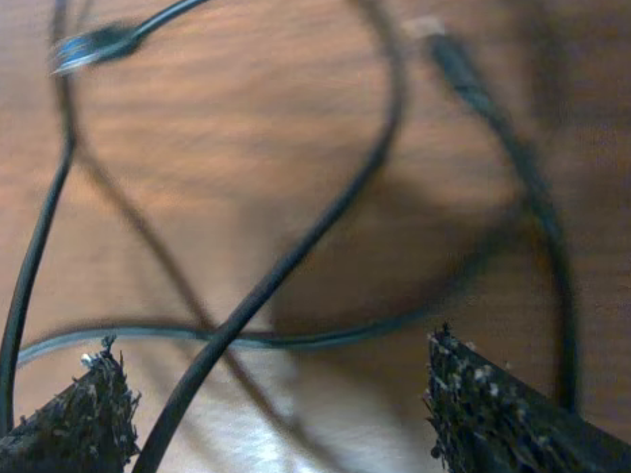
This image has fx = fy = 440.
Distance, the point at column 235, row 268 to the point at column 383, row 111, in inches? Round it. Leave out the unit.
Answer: 3
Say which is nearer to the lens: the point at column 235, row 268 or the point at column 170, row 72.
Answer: point at column 235, row 268
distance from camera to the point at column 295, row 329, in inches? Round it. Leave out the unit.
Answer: 6
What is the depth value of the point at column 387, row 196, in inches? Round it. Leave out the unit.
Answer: 6
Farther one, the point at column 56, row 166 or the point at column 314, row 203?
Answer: point at column 56, row 166
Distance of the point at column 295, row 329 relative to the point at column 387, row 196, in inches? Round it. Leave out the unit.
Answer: 2
